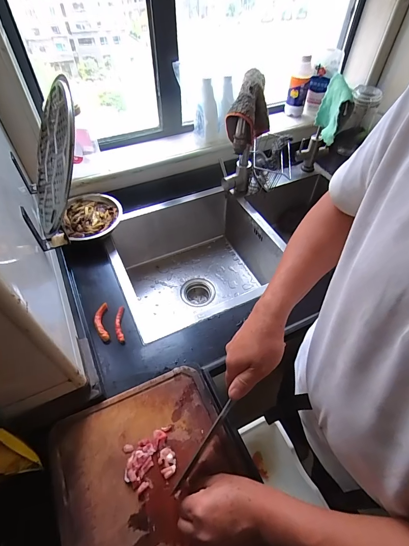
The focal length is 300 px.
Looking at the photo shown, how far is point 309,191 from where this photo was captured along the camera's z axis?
1032 millimetres

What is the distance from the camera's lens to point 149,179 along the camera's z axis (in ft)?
2.995

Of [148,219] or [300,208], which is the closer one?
[148,219]

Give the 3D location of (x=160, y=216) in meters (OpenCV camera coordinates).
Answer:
(-0.129, -0.169, 0.909)

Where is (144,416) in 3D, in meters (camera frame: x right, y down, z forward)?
(-0.103, 0.247, 0.522)

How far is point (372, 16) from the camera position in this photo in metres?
0.881

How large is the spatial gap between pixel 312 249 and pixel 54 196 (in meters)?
0.446

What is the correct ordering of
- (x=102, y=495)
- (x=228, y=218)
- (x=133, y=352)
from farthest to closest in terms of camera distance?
(x=228, y=218), (x=133, y=352), (x=102, y=495)

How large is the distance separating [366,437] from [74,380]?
16.50 inches

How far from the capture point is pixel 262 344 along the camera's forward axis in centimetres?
41.2

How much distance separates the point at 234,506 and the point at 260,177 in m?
0.803

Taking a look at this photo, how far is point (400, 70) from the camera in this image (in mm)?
938

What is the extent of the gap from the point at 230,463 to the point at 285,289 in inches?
11.00

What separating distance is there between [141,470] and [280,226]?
869mm

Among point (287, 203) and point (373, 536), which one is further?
point (287, 203)

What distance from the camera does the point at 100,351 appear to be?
61.4 cm

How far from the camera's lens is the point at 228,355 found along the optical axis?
0.443m

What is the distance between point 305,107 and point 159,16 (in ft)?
1.799

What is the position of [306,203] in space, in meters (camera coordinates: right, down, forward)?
(0.360, -0.247, 1.068)

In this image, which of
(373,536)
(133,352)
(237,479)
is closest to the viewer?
(373,536)

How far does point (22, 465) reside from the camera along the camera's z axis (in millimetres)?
458

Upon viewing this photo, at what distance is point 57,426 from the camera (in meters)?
0.508

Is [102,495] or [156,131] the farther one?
[156,131]
